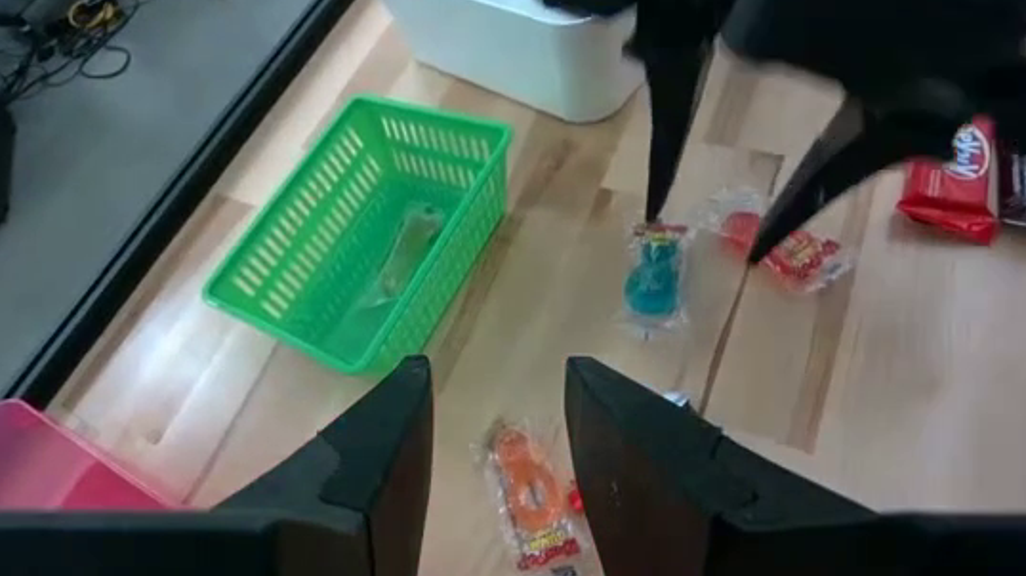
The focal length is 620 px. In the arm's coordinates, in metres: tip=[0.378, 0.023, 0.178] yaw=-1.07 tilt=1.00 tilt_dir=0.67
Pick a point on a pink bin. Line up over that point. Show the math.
Pink bin: pixel (21, 466)
Where the gripper would land: (582, 572)
Gap right in the picture ≈ -0.285 m
Gap up in the picture ≈ 0.058 m
Picture right, in the arm's axes = (cos(yaw), sin(yaw)) = (cos(-1.07), sin(-1.07)) = (0.480, -0.877)
Picture up, in the arm's axes = (-sin(yaw), cos(yaw)) = (0.877, 0.480)
Move = gap right · picture right + gap up · picture up = -0.285 · (0.480, -0.877) + 0.058 · (0.877, 0.480) = (-0.086, 0.278) m
Target = tip + move = (0.378, 0.023) + (-0.086, 0.278) = (0.292, 0.301) m
Length of the move = √((-0.086)² + 0.278²) = 0.291 m
Lined up before moving (within 0.02 m)? 0.291 ≥ 0.02, so no
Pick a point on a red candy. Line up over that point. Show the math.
Red candy: pixel (948, 199)
Where the gripper would land: (582, 572)
Gap right in the picture ≈ 0.185 m
Gap up in the picture ≈ 0.145 m
Picture right, in the arm's axes = (cos(yaw), sin(yaw)) = (cos(-1.07), sin(-1.07)) = (0.480, -0.877)
Picture up, in the arm's axes = (-sin(yaw), cos(yaw)) = (0.877, 0.480)
Move = gap right · picture right + gap up · picture up = 0.185 · (0.480, -0.877) + 0.145 · (0.877, 0.480) = (0.216, -0.093) m
Target = tip + move = (0.378, 0.023) + (0.216, -0.093) = (0.594, -0.070) m
Length of the move = √(0.216² + (-0.093)²) = 0.235 m
Lined up before moving (within 0.02 m)? 0.235 ≥ 0.02, so no
